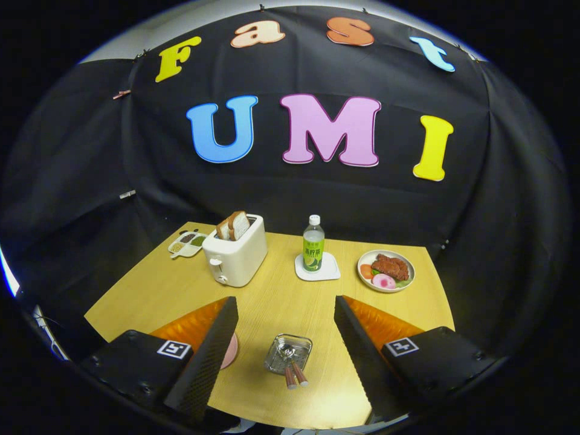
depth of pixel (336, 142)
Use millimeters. 663mm
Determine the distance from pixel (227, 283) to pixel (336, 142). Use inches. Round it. 26in
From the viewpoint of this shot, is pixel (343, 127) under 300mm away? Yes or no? no
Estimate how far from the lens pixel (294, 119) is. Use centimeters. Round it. 65cm
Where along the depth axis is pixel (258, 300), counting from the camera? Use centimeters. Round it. 51cm
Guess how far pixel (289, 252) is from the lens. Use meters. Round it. 0.74m
